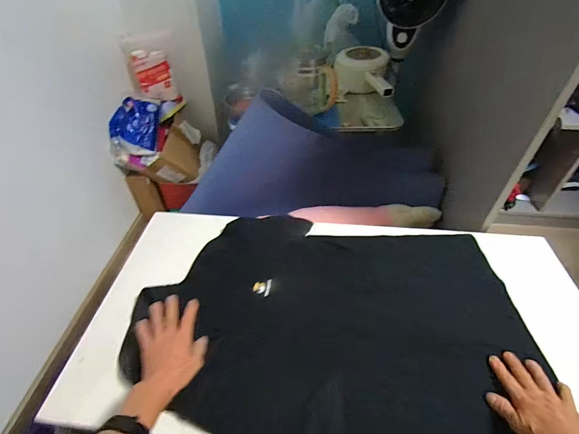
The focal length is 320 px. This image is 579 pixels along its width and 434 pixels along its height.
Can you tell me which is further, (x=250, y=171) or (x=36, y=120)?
(x=250, y=171)

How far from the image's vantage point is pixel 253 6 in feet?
4.268

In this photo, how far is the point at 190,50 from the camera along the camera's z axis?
1.220 meters

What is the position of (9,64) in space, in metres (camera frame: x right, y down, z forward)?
(-0.511, -0.278, 0.557)

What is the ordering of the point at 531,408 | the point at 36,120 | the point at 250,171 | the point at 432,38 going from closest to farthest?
the point at 531,408 → the point at 36,120 → the point at 250,171 → the point at 432,38

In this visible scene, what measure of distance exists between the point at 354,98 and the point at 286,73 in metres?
0.285

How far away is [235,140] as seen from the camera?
3.108 feet

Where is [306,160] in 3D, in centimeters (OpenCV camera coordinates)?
(5.4, -18.9, 105.6)

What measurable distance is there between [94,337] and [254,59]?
1135 millimetres

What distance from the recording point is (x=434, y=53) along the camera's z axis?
1.141 meters

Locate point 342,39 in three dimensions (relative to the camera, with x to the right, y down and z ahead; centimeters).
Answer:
(20.5, -69.8, 124.0)

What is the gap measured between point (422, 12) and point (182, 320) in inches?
47.99

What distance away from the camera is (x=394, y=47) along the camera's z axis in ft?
3.974

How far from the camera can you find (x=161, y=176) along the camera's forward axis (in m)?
1.268

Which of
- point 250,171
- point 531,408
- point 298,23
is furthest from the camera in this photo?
point 298,23

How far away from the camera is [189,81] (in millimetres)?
1278

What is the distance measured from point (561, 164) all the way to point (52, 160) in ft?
5.420

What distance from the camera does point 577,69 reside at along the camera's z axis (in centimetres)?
53.9

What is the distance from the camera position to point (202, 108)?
133.8cm

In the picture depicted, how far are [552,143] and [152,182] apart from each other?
1552mm

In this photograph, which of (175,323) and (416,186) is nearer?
(175,323)

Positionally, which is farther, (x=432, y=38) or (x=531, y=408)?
(x=432, y=38)

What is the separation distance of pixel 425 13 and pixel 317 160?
24.84 inches
